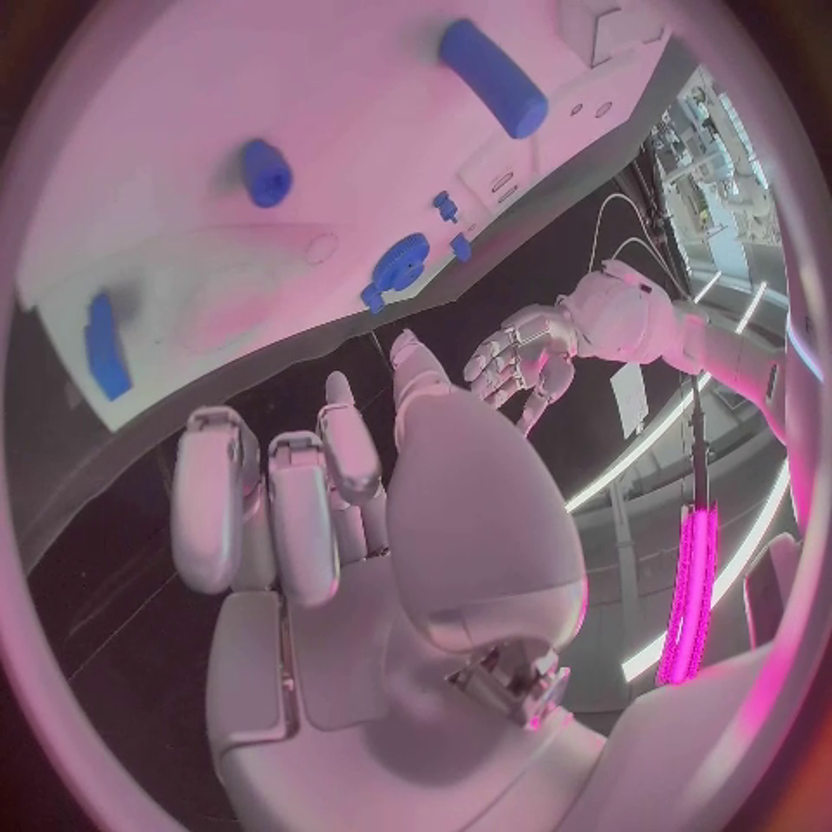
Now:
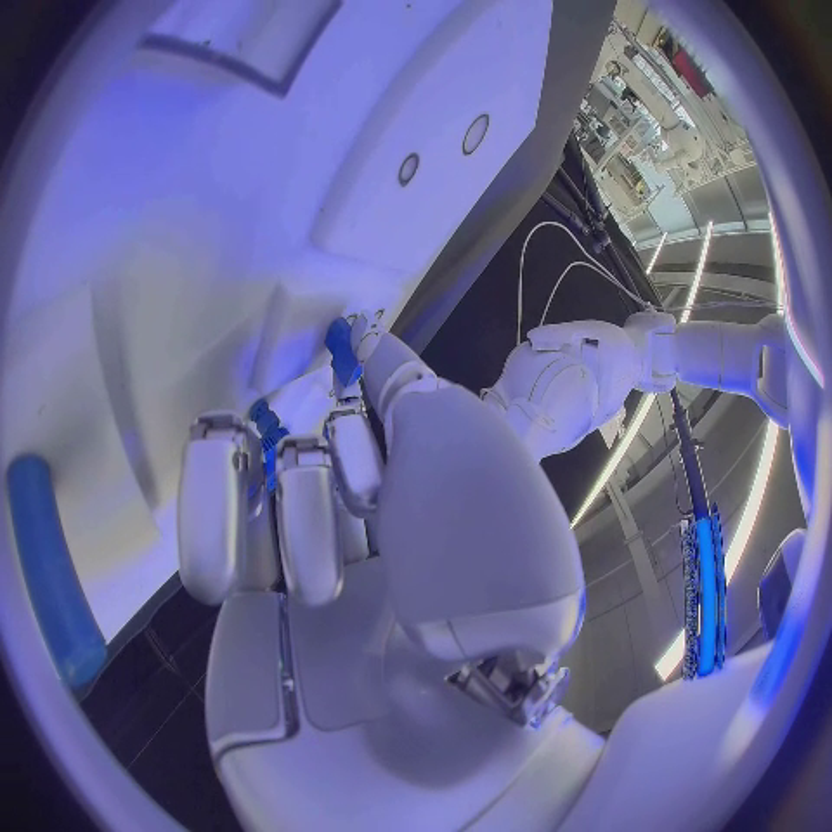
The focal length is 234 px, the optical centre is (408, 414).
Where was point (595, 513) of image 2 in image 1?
[590, 511]
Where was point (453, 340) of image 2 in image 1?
[512, 274]
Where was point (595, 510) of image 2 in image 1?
[591, 507]
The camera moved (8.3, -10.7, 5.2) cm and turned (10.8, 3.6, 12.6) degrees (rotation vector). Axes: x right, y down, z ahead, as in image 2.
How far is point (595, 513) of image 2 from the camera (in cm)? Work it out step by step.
In image 1: (590, 511)
Lens distortion: too large to triangulate
Depth by eye ≈ 245.8 cm
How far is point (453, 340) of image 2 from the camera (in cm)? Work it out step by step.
In image 1: (512, 274)
Lens distortion: too large to triangulate
Depth by eye ≈ 66.1 cm
